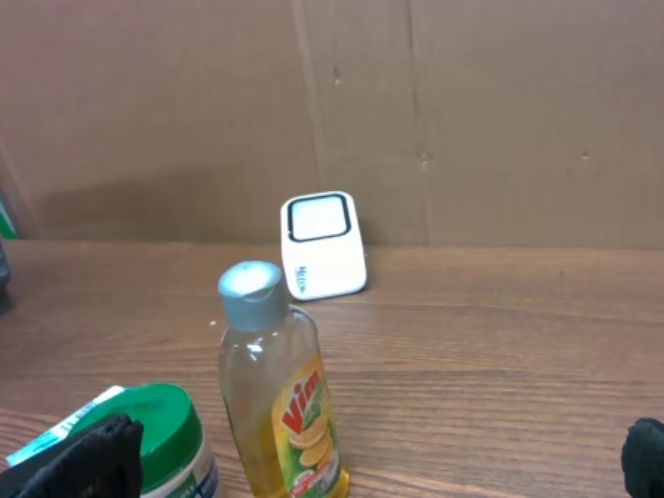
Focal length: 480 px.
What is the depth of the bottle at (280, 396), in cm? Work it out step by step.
Physical size ≈ 5.2 cm
Edge pixels: (227, 409), (327, 386)
Size in the image = √((327 − 227)² + (409 − 386)²) = 103 px
Distance from the camera = focal length × physical size ÷ size in the image = 480 × 5.2 ÷ 103 = 24.2 cm
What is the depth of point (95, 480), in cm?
8.0
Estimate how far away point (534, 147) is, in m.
0.568
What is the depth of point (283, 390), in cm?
24.1
